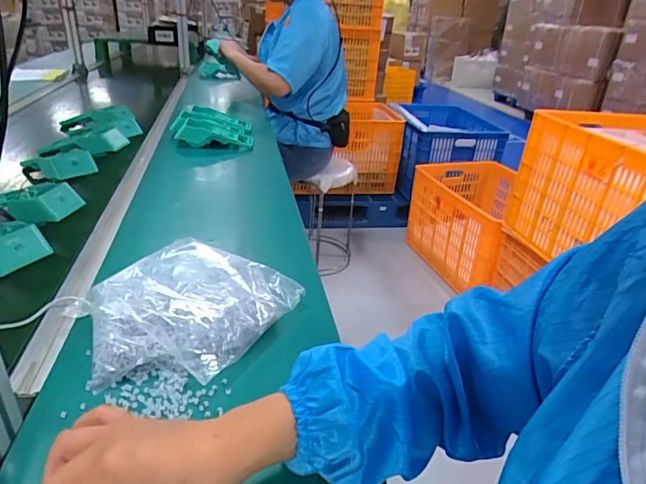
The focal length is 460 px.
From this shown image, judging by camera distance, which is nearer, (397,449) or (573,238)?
(397,449)

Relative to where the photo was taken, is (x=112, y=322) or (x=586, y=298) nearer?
(x=586, y=298)

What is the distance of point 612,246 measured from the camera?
0.26m

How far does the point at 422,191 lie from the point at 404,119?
427 millimetres

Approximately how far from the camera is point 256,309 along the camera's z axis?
1.718 ft

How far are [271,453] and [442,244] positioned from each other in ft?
6.17

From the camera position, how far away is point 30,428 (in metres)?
0.39

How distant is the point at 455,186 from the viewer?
2.32 metres

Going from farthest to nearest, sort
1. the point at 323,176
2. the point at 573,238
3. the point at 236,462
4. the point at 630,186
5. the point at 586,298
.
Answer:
the point at 323,176, the point at 573,238, the point at 630,186, the point at 236,462, the point at 586,298

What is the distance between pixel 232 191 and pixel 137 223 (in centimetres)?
20.2

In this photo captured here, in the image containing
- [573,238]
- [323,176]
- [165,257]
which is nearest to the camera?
[165,257]

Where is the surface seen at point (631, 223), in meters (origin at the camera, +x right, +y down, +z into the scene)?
(0.170, -0.010, 0.254)

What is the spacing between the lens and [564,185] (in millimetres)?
1360

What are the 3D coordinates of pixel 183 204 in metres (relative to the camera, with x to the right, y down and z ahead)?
(-0.269, -0.072, 0.893)

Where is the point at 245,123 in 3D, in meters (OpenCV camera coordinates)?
(-0.227, -0.349, 1.357)

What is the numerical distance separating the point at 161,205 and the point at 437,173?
63.39 inches

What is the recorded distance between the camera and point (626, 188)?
3.730ft

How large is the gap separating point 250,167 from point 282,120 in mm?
709

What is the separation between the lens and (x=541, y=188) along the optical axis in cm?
144.0

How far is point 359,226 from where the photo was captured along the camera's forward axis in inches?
100.21

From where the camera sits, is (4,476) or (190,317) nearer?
(4,476)

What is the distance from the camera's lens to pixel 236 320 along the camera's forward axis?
1.654 feet

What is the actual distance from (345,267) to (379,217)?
1.559 ft
